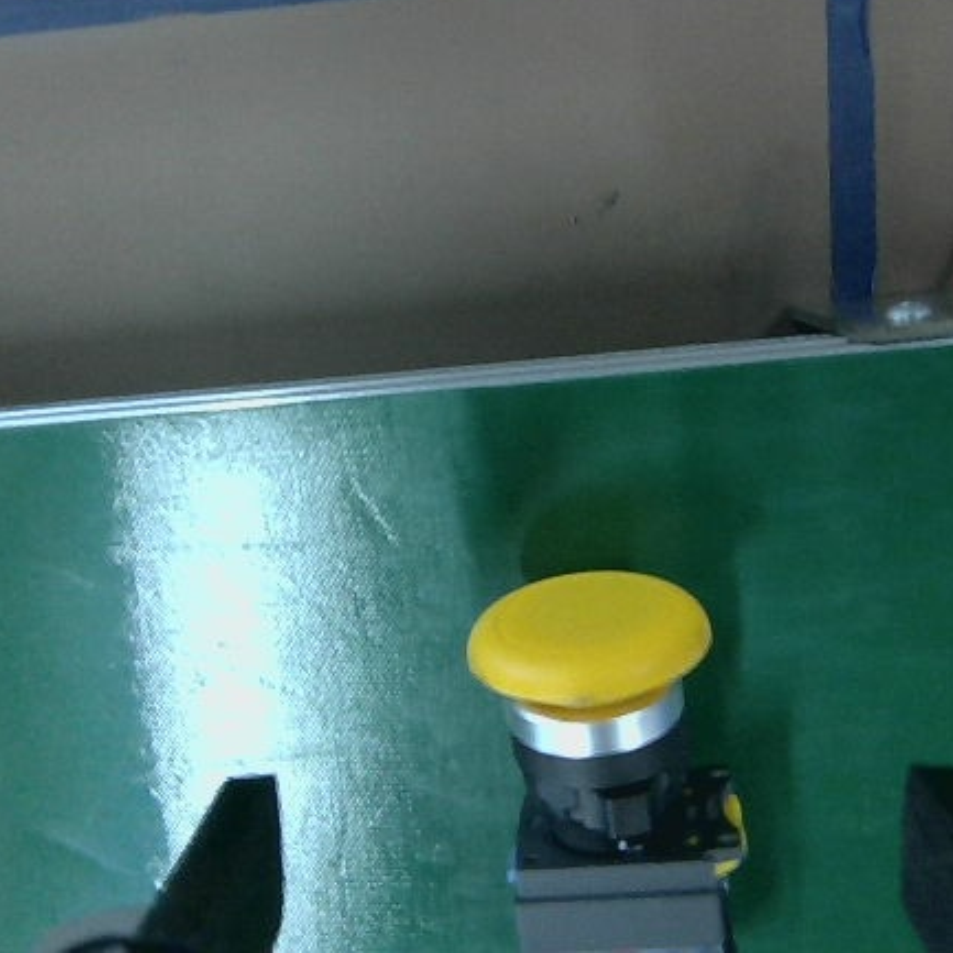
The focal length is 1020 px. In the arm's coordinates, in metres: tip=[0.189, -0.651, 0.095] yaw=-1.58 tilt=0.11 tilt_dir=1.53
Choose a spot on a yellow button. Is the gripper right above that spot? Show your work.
Yellow button: pixel (586, 639)
Spot straight below the gripper: (588, 767)
Offset right in the picture ~ 0.000 m
Offset up in the picture ~ 0.021 m
Picture right, in the arm's axes = (cos(yaw), sin(yaw)) = (cos(-1.58), sin(-1.58)) = (-0.009, -1.000)
Picture up, in the arm's axes = (-sin(yaw), cos(yaw)) = (1.000, -0.009)
Move = offset right * picture right + offset up * picture up = 0.000 * (-0.009, -1.000) + 0.021 * (1.000, -0.009) = (0.021, 0.000) m
New position = tip + move = (0.189, -0.651) + (0.021, 0.000) = (0.210, -0.651) m
Distance to move = sqrt(0.021**2 + 0.000**2) = 0.021 m
Lined up (within 0.02 m)? 0.021 >= 0.02, so no
